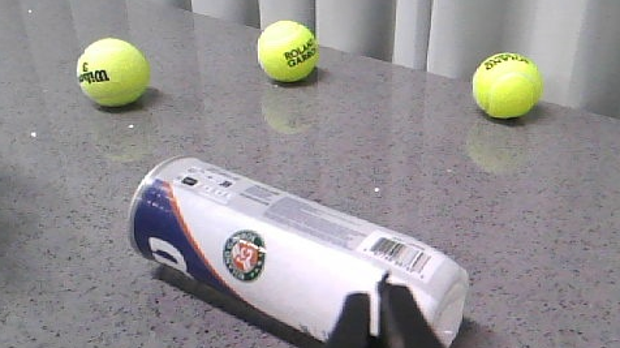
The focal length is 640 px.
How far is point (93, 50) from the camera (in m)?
0.63
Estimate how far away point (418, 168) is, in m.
0.57
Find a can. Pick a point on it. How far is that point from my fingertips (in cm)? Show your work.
Where the fingertips would meet: pixel (383, 337), depth ≈ 11.7 cm
Can: pixel (280, 250), depth ≈ 35.3 cm
Forward = object depth − fingertip depth = 35.3 − 11.7 = 23.6 cm
Right of the fingertips ≈ -5.1 cm
Down from the fingertips ≈ 1.8 cm
Total distance = √(forward² + right² + down²) = √(23.6² + (-5.1)² + 1.8²) = 24.2 cm
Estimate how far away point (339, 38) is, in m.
0.83
